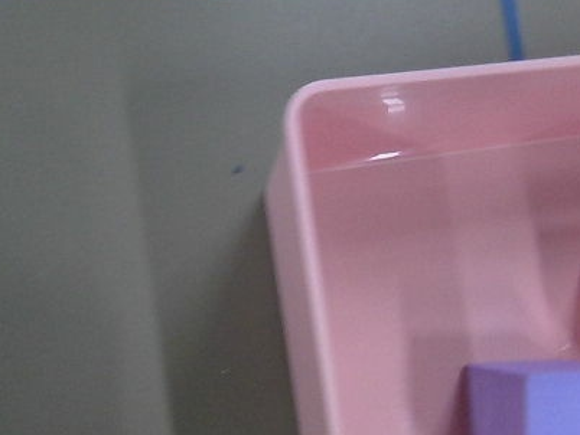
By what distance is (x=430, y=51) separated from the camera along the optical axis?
382 mm

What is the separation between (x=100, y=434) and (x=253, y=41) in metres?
0.212

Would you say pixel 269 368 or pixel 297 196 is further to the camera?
pixel 269 368

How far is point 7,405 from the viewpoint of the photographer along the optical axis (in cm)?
30.8

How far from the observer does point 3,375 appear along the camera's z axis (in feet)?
1.016

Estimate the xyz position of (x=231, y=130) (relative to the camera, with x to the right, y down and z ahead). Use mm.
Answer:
(-30, -45, 350)

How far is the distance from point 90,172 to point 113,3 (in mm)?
86

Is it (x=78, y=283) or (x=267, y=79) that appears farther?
(x=267, y=79)

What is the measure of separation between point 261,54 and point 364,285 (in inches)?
5.25

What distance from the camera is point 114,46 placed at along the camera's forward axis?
0.344 metres

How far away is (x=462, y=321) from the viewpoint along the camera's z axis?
356 millimetres

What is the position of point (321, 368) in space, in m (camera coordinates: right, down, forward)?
(0.010, 0.050, 0.218)

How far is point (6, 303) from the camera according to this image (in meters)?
0.315

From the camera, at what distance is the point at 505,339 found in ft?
1.180

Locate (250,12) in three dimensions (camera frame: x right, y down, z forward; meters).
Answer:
(-0.021, -0.108, 0.363)

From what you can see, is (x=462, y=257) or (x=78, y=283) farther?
(x=462, y=257)

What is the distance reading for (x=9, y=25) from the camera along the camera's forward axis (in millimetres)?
335

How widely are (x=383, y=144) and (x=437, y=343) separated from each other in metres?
0.111

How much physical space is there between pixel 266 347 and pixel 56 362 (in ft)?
0.324

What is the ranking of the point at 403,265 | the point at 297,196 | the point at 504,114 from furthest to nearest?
the point at 403,265 → the point at 504,114 → the point at 297,196

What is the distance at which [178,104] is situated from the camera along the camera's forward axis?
0.347m

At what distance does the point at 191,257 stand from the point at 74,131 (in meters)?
0.082

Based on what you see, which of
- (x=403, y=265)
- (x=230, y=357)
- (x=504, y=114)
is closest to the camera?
(x=504, y=114)
